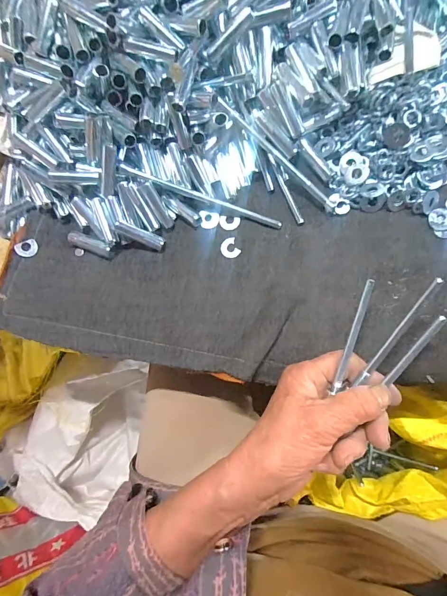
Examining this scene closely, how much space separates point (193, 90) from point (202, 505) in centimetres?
31.8

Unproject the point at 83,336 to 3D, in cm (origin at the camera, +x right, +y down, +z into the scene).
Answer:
(-12.3, 3.4, 29.7)

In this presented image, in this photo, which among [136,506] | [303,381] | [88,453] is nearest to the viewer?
[303,381]

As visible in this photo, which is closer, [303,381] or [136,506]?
[303,381]

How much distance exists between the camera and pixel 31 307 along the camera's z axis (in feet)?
0.994

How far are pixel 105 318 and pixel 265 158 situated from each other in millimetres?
200

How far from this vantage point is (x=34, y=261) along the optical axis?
0.314 metres

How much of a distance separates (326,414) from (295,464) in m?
0.038

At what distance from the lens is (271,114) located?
278 millimetres

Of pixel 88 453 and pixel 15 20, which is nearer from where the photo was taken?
pixel 15 20

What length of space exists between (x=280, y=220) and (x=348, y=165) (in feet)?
0.236

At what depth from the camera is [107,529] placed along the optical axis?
264 mm

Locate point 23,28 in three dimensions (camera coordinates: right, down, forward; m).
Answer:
(-0.176, -0.236, 0.295)

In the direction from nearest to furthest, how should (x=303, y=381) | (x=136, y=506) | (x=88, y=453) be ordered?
(x=303, y=381) < (x=136, y=506) < (x=88, y=453)

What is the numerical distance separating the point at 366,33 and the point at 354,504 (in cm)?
49.8

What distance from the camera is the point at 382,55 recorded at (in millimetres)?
267

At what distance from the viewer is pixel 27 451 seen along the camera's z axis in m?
0.662

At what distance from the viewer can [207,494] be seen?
0.235 metres

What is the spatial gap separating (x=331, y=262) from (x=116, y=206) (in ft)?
0.639

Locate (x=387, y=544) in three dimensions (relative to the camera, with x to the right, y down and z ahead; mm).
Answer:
(143, 215, 294)

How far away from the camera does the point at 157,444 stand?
37.4 cm

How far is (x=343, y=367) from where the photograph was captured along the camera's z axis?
24.6cm
